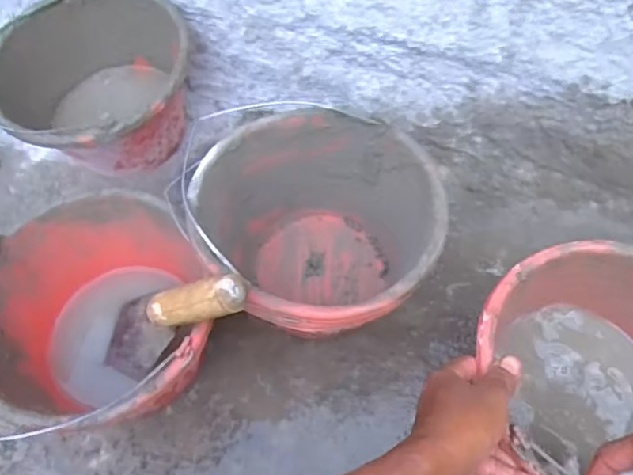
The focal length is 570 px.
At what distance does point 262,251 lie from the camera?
2.314 feet

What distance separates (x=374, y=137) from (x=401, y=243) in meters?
0.14

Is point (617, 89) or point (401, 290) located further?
point (617, 89)

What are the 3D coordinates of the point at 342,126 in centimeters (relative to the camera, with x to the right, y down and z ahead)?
(2.8, -11.9, 61.0)

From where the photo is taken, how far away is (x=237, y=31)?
2.482ft

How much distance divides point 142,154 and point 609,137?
58.7cm

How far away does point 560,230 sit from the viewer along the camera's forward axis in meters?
0.73

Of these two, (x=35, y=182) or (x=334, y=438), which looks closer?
(x=334, y=438)

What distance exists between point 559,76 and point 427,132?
0.612 ft

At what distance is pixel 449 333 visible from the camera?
66.1 cm

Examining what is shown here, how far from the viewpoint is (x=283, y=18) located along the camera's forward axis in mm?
713

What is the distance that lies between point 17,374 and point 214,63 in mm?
489

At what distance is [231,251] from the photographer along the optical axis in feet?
2.14

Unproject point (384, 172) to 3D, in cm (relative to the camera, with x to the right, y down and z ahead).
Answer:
(7.6, -7.1, 62.9)

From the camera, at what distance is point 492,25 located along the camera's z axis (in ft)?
2.03

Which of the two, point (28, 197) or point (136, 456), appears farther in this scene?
point (28, 197)

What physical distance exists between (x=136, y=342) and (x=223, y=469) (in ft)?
0.55

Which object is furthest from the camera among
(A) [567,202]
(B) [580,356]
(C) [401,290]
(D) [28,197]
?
(D) [28,197]

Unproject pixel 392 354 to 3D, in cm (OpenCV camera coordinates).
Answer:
(8.7, 13.5, 65.8)

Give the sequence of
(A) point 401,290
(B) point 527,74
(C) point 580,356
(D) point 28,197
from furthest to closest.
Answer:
1. (D) point 28,197
2. (B) point 527,74
3. (C) point 580,356
4. (A) point 401,290

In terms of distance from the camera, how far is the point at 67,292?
2.252ft

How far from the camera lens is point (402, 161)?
592 mm

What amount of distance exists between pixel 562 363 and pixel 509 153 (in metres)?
0.29
